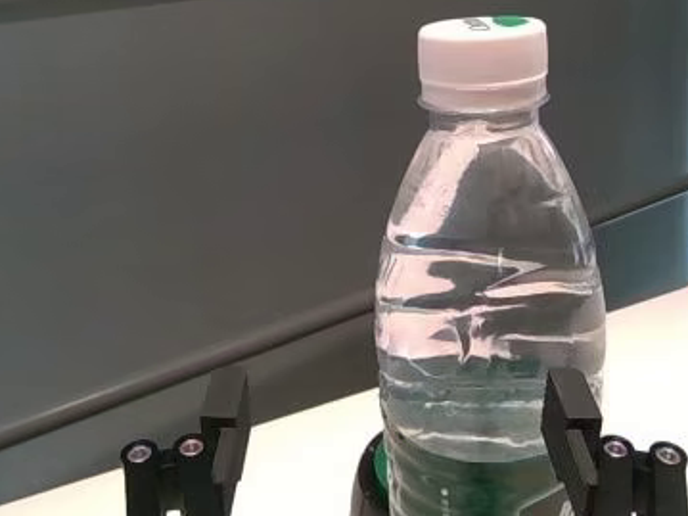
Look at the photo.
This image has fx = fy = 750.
I need to know which is nearer the camera, the spot at x=188, y=64 or the spot at x=526, y=488. Format: JSON
=> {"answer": "spot at x=526, y=488"}
I need to know which is nearer the camera, the spot at x=344, y=43 or the spot at x=600, y=135. Format: JSON
=> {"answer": "spot at x=344, y=43"}
I need to know which is nearer the camera, the spot at x=81, y=104 or the spot at x=554, y=313. Format: JSON
=> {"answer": "spot at x=554, y=313"}
At what distance from the camera does the spot at x=633, y=14 appear, in centimeters? Roughly is fine. Format: JSON
=> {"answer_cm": 110}
How far is the spot at x=188, y=64 to the spot at x=554, y=313, in centimeters? Roughly is fine. Format: JSON
=> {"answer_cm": 69}
